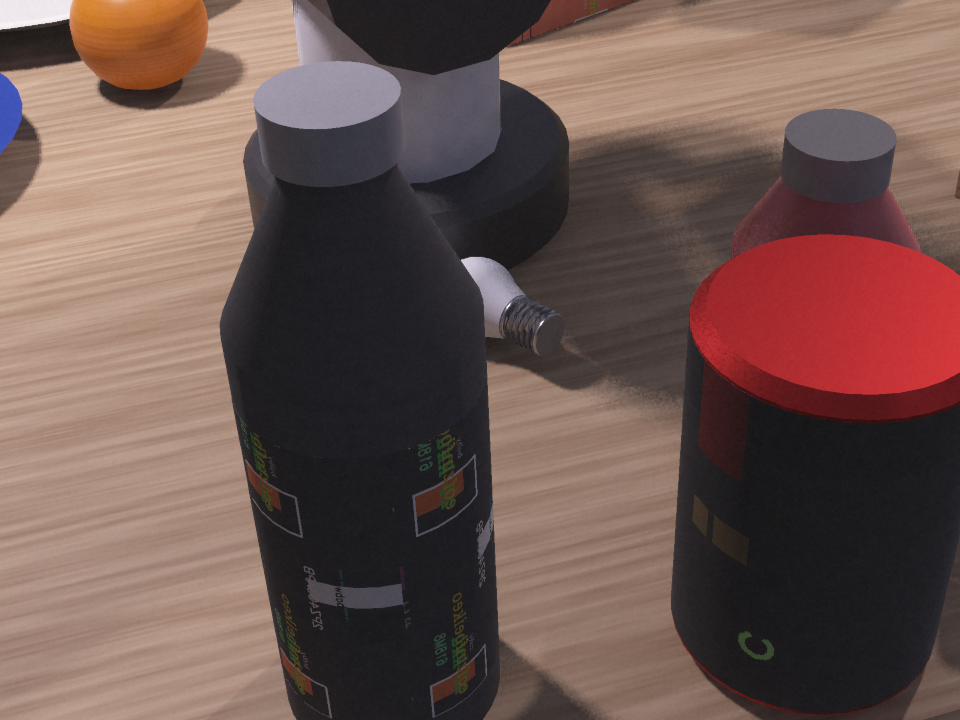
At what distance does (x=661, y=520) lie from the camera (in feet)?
1.443

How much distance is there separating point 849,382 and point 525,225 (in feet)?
0.797

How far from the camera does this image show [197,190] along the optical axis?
0.612 metres

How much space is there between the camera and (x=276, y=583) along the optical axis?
0.347 meters

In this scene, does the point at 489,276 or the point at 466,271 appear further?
the point at 489,276

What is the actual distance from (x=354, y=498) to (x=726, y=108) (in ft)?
1.303

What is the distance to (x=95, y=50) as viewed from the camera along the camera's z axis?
659 mm

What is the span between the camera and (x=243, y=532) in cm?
44.3

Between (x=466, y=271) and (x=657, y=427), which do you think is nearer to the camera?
(x=466, y=271)

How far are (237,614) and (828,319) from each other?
0.194m

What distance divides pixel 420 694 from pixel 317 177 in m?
0.144

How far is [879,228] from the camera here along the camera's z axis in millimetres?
389

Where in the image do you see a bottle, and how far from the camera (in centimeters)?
[363,414], 29.9 centimeters

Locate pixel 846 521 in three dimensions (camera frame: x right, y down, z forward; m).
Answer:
(0.086, 0.038, 0.331)

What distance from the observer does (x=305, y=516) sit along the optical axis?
320 millimetres

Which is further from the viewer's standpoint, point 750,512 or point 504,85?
point 504,85

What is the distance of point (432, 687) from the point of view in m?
0.357

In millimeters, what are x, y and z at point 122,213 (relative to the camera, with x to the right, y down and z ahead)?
(-152, -62, 599)
